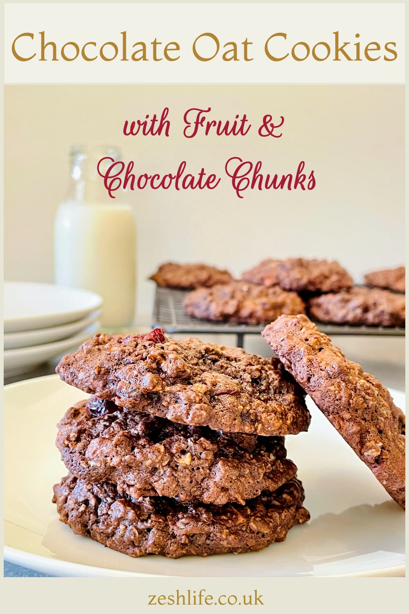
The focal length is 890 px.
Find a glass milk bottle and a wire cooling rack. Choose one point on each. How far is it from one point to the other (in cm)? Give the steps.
Glass milk bottle: pixel (97, 239), depth ≈ 64.5 cm
Wire cooling rack: pixel (191, 325), depth ≈ 57.6 cm
Gap in the image plane ≈ 9.2 cm
Depth gap = 64.5 - 57.6 = 6.9 cm
Total distance = √(gap in the image plane² + depth gap²) = √(9.2² + 6.9²) = 11.5 cm
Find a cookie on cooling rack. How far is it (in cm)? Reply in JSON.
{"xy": [242, 303], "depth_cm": 59.6}
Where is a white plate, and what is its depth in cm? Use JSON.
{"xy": [45, 305], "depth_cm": 58.0}
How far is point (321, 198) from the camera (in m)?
0.797
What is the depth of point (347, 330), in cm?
57.9
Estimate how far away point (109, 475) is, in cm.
36.5
